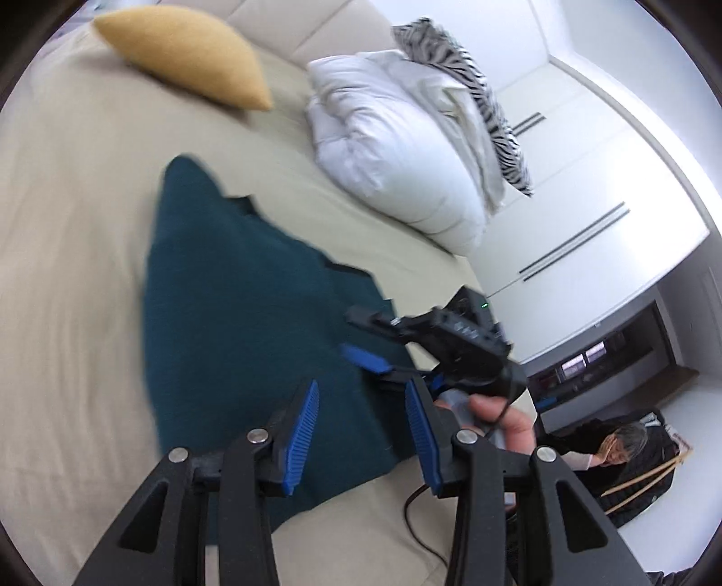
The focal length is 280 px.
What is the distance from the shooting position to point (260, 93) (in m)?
0.344

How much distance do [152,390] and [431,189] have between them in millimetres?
576

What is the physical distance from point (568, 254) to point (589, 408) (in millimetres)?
2809

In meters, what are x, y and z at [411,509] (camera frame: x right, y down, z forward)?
(0.051, 0.206, 0.231)

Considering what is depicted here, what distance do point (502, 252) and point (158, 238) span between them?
1.875 metres

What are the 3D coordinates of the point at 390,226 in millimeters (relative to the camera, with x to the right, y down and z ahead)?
(62, -187, 589)

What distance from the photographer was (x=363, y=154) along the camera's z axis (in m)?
0.458

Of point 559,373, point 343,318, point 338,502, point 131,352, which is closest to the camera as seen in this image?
point 131,352

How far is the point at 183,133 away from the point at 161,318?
0.280 m

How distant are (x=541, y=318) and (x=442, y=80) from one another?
1519mm

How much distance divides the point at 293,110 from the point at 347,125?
0.287 metres

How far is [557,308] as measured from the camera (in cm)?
140.1

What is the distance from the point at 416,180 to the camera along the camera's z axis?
1.639 feet

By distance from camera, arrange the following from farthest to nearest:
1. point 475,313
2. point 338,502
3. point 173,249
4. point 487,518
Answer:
point 475,313 > point 338,502 > point 173,249 > point 487,518

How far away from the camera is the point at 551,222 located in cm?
142.5

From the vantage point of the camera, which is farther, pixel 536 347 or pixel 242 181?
pixel 536 347

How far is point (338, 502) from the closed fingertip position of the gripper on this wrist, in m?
0.133

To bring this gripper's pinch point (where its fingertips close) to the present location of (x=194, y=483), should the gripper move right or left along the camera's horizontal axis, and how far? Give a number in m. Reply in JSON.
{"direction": "left", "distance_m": 0.048}

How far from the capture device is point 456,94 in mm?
422

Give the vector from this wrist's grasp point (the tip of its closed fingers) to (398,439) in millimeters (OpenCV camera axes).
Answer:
(37, 96, 129)

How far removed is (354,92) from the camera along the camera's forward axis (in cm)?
46.4

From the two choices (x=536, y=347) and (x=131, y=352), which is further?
(x=536, y=347)

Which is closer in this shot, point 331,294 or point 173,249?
point 173,249

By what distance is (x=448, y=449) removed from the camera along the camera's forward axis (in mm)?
71

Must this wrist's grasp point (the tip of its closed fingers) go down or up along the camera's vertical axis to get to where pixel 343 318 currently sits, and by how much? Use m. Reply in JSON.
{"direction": "up", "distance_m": 0.027}

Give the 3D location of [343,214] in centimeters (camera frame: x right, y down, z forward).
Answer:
(-3.2, -16.8, 45.8)

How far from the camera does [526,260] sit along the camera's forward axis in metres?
1.540
